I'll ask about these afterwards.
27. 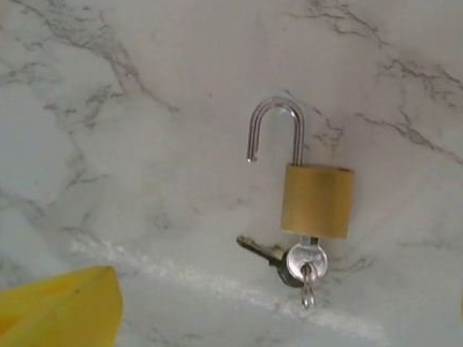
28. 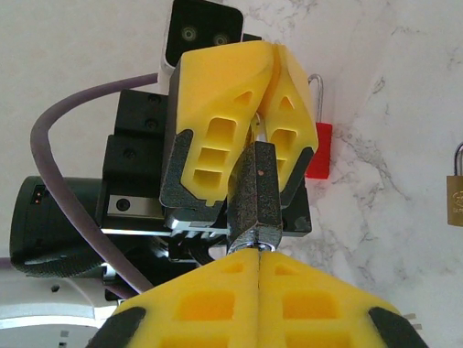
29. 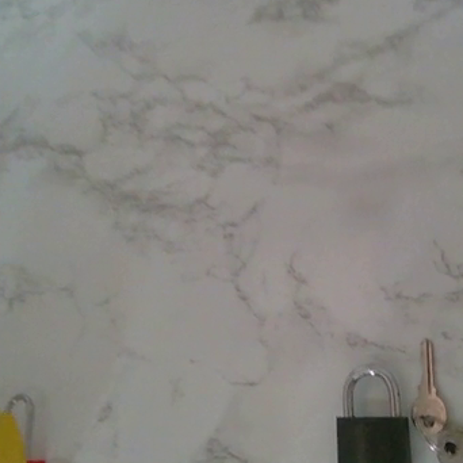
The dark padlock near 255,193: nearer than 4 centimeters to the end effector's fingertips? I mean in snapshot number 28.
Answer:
Yes
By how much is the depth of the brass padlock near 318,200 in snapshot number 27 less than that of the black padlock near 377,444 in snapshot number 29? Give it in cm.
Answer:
7.7 centimeters
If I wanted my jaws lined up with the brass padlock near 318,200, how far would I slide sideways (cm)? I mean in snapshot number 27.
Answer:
0.9 centimeters to the right
